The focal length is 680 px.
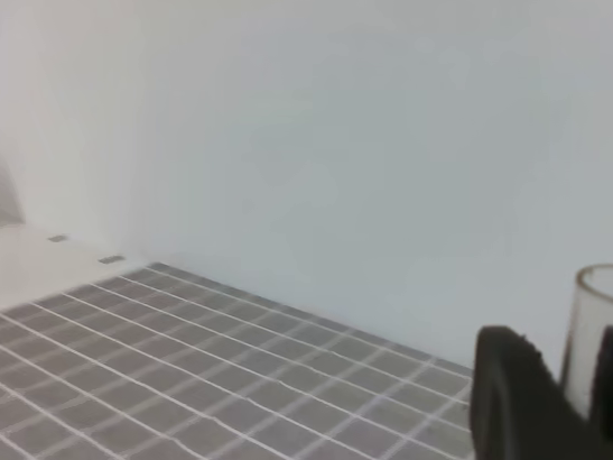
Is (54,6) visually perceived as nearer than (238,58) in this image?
No

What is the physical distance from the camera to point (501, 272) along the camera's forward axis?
0.592 m

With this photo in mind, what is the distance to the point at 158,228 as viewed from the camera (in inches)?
34.96

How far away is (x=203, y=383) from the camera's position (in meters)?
0.584

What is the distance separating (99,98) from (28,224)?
1.031 ft

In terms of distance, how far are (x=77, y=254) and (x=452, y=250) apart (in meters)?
0.573

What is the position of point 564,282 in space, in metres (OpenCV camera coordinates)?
(0.209, 0.042, 0.558)

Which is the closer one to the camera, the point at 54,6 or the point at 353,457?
the point at 353,457

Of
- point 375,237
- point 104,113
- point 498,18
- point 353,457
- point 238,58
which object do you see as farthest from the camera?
point 104,113

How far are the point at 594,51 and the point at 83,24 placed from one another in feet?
2.151

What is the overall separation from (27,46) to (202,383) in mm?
659

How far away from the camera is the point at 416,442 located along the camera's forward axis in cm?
51.0

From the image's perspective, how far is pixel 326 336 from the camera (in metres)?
0.685

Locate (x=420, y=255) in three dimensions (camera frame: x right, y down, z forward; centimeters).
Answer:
(10.7, 2.4, 63.9)

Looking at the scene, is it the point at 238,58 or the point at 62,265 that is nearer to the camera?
the point at 238,58

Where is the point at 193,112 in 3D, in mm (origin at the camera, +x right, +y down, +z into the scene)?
(-132, -137, 796)

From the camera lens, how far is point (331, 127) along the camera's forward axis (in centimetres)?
67.2

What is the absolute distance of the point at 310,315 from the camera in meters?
0.732

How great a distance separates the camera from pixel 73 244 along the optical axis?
3.308 ft

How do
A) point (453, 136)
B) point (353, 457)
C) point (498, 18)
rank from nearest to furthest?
point (353, 457), point (498, 18), point (453, 136)

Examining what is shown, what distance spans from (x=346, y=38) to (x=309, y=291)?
10.46 inches

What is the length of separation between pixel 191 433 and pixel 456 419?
0.683ft

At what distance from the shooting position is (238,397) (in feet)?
1.846
